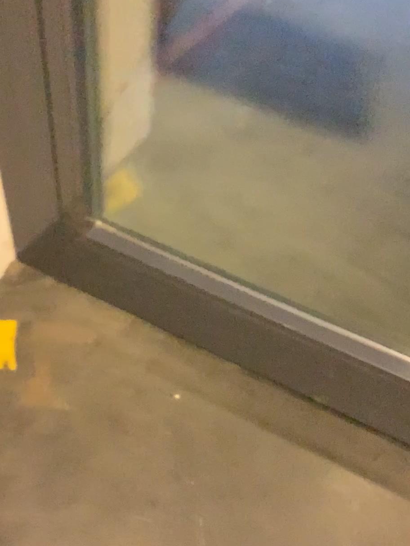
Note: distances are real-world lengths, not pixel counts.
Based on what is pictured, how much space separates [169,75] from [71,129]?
935mm

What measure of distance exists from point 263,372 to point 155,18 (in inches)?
37.7

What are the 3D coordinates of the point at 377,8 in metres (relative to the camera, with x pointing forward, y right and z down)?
(2.44, 0.57, -0.87)

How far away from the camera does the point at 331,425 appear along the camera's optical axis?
144 cm

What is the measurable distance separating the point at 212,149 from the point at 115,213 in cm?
35

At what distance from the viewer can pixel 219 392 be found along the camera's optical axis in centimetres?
147

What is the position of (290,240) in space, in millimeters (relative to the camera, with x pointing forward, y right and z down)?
(1764, 205, -78)

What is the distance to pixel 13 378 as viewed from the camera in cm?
144

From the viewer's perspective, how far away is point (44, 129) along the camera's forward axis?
1.28 meters

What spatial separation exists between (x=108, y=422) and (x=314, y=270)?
0.61m

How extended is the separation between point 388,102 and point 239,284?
3.32ft

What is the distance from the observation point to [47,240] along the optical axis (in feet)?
5.05

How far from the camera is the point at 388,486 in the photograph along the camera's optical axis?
1.37 m

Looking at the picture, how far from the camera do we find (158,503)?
4.28ft

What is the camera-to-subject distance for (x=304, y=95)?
212 cm

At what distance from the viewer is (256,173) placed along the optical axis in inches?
75.0

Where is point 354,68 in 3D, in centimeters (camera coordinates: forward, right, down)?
(222, 45, -61)
